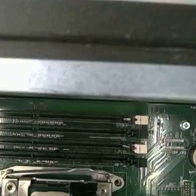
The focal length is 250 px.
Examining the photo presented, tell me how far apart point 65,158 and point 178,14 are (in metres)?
0.159

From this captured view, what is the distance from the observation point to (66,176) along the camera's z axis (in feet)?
0.618

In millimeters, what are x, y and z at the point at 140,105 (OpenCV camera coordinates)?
(33, 6, 202)

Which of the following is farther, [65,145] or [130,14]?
[65,145]

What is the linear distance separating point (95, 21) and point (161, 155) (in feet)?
0.569

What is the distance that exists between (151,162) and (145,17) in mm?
169

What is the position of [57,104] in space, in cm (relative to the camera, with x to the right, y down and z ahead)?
(-3.2, 0.5, 19.3)

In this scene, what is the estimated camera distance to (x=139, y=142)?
185mm

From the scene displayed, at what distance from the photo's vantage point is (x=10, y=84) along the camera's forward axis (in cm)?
4.6

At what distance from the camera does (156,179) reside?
0.201 meters

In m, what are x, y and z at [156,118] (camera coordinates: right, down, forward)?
(0.046, 0.016, 0.204)

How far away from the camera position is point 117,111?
199 millimetres

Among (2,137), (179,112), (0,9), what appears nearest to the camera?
(0,9)

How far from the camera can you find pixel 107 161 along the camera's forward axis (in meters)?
0.195

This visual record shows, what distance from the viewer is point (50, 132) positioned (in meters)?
0.190

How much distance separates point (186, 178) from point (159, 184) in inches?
0.87

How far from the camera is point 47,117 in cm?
19.1

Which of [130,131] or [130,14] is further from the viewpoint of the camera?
[130,131]

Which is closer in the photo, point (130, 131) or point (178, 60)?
point (178, 60)

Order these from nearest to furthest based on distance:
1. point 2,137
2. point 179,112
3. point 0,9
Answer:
point 0,9, point 2,137, point 179,112

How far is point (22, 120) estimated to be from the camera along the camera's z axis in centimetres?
18.8

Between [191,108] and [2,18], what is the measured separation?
0.189 m

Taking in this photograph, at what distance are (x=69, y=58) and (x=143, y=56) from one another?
0.047 feet
